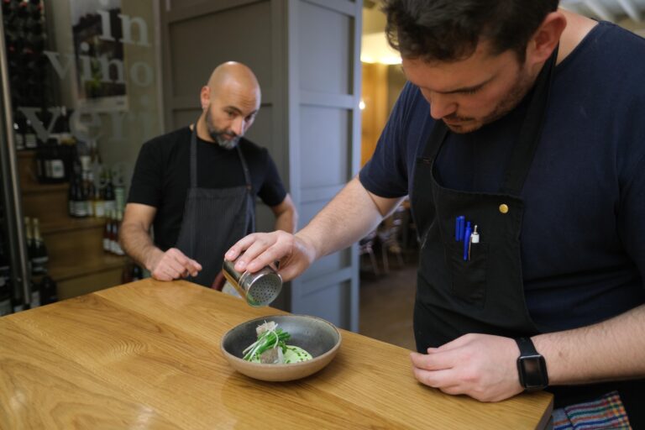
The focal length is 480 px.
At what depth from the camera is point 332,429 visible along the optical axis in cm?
82

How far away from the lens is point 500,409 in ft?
2.81

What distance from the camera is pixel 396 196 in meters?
1.47

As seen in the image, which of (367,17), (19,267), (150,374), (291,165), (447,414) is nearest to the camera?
(447,414)

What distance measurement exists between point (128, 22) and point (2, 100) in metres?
1.41

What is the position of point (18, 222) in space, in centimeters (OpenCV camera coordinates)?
(-153, 4, 241)

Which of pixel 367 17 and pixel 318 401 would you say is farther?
pixel 367 17

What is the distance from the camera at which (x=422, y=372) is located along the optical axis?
3.02ft

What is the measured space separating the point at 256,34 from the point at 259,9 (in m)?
0.14

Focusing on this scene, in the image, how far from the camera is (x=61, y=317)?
132 centimetres

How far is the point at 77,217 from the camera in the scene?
3.44 m

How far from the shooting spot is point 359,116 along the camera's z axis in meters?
3.34

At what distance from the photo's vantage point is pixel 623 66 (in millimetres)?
926

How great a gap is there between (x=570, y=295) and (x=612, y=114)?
37 centimetres

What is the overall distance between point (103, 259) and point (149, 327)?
250cm

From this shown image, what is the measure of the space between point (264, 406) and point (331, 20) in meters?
2.69

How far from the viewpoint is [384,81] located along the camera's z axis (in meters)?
8.92

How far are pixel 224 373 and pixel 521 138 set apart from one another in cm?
79

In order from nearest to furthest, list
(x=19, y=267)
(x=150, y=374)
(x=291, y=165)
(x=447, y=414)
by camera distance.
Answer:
(x=447, y=414) → (x=150, y=374) → (x=19, y=267) → (x=291, y=165)

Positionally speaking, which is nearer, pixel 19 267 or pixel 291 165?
pixel 19 267

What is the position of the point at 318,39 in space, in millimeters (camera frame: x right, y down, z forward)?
(-23, -1087, 2980)

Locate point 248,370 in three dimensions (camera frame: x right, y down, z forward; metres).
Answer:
(-0.14, 0.30, 0.93)

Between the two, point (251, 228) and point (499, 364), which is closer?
point (499, 364)
